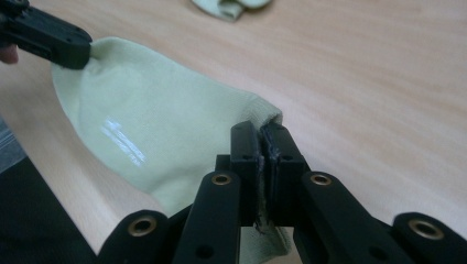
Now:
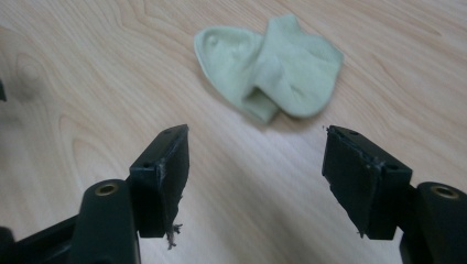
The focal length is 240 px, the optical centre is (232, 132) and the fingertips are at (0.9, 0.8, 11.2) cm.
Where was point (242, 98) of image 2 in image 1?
[217, 3]
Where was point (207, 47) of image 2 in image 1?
out of view
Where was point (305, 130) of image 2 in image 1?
[261, 16]
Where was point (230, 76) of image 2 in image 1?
out of view
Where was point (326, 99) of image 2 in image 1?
out of view
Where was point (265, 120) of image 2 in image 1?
[234, 13]
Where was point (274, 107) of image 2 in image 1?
[240, 6]
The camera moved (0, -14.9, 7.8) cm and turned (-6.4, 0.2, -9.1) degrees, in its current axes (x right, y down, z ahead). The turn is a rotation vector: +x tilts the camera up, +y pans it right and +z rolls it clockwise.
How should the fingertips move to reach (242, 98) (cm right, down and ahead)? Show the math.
Match in image 1: (217, 3)
Lens distortion: small
Corrected for the turn = (217, 3) rotated by (6.4, -0.2, 9.1) degrees = (239, -35)
Disparity in y = -35 − 98 = -133 px
Pixels from centre = -35 − 132 = -167 px
Depth = (focal length × move down − pixels from centre × move ahead) ÷ disparity = (240 × (-14.9) − (-167) × 7.8) ÷ (-133) = (-3576 − (-1302.6)) ÷ (-133) = -2273.4 ÷ (-133) = 17.1 cm
Right of the camera = (x − centre x) × depth ÷ focal length = (242 − 232) × 17.1 ÷ 240 = 0.7 cm
Down from the camera = (y − centre y) × depth ÷ focal length = (98 − 132) × 17.1 ÷ 240 = -2.4 cm
Offset = (right, down, depth) − fingertips = (0.7, -2.4, 17.1) − (0.9, 0.8, 11.2) = (-0.2, -3.2, 5.9) cm
Between the fingers? no
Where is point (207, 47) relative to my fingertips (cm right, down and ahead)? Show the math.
Match in image 1: out of view, so can't triangulate
Estimated depth ≈ 19.8 cm
Right of the camera = (x − centre x) × depth ÷ focal length = (207 − 232) × 19.8 ÷ 240 = -2.1 cm
Down from the camera = (y − centre y) × depth ÷ focal length = (47 − 132) × 19.8 ÷ 240 = -7.0 cm
Offset = (right, down, depth) − fingertips = (-2.1, -7.0, 19.8) − (0.9, 0.8, 11.2) = (-3.0, -7.8, 8.6) cm
Between the fingers? no
